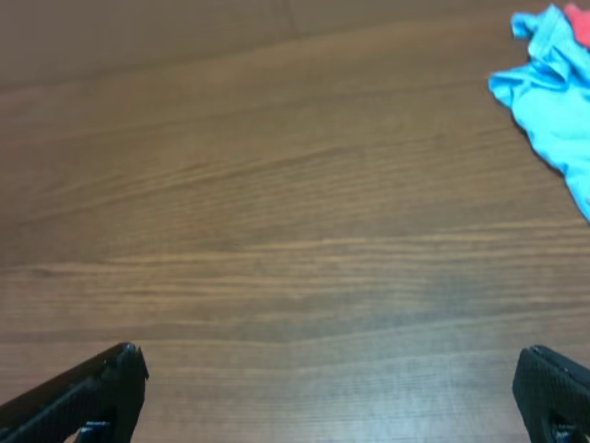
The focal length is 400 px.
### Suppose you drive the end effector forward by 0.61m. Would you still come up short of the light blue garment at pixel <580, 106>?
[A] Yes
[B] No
B

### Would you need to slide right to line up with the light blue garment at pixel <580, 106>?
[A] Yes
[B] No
A

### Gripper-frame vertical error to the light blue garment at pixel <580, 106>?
0.012m up

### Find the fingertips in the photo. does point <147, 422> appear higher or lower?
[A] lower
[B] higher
A

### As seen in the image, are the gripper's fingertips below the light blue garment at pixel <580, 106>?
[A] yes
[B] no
A

